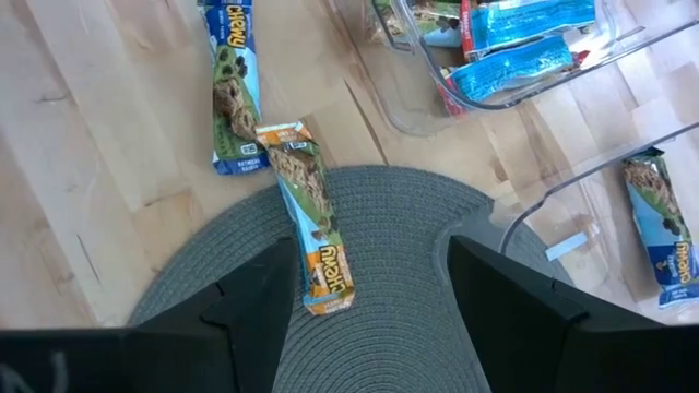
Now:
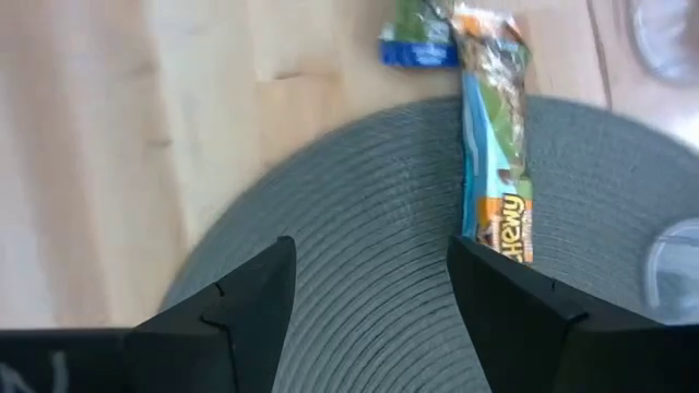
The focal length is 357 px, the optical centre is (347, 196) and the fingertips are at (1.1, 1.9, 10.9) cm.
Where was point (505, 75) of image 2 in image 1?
[301, 168]
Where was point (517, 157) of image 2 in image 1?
[321, 220]
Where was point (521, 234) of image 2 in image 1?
[339, 269]
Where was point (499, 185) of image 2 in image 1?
[314, 242]
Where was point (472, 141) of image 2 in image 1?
[292, 216]
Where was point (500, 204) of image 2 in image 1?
[319, 254]
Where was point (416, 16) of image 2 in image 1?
[229, 143]
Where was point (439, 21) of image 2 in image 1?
[246, 142]
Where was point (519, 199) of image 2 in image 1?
[332, 247]
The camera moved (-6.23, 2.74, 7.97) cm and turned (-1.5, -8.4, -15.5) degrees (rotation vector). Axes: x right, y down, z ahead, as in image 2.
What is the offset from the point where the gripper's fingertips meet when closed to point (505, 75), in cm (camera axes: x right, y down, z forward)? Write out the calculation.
In image 1: (301, 168)
Lens distortion: small
Corrected for the turn = (301, 168) rotated by (1.5, 8.4, 15.5) degrees = (363, 155)
Shift in x = 363 - 505 = -142 px
Pixels from centre = 363 - 347 = 16 px
Depth = (focal length * move right - pixels from centre * move ahead) / shift = (357 * (-6.23) - 16 * 7.97) / (-142) = (-2224.11 - 127.52) / (-142) = -2351.63 / (-142) = 16.6 cm
Right of the camera = (x - centre x) * depth / focal length = (505 - 347) * 16.6 / 357 = 7.3 cm
Down from the camera = (y - centre y) * depth / focal length = (75 - 196) * 16.6 / 357 = -5.6 cm
From the fingertips = (right, down, depth) - fingertips = (7.3, -5.6, 16.6) - (1.1, 1.9, 10.9) = (6.2, -7.5, 5.7) cm
Between the fingers? no
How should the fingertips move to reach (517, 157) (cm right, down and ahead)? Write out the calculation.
In image 1: (321, 220)
Lens distortion: small
Corrected for the turn = (321, 220) rotated by (1.5, 8.4, 15.5) degrees = (369, 210)
Shift in x = 369 - 517 = -148 px
Pixels from centre = 369 - 347 = 22 px
Depth = (focal length * move right - pixels from centre * move ahead) / shift = (357 * (-6.23) - 22 * 7.97) / (-148) = (-2224.11 - 175.34) / (-148) = -2399.45 / (-148) = 16.2 cm
Right of the camera = (x - centre x) * depth / focal length = (517 - 347) * 16.2 / 357 = 7.7 cm
Down from the camera = (y - centre y) * depth / focal length = (157 - 196) * 16.2 / 357 = -1.8 cm
From the fingertips = (right, down, depth) - fingertips = (7.7, -1.8, 16.2) - (1.1, 1.9, 10.9) = (6.6, -3.7, 5.3) cm
Between the fingers? no
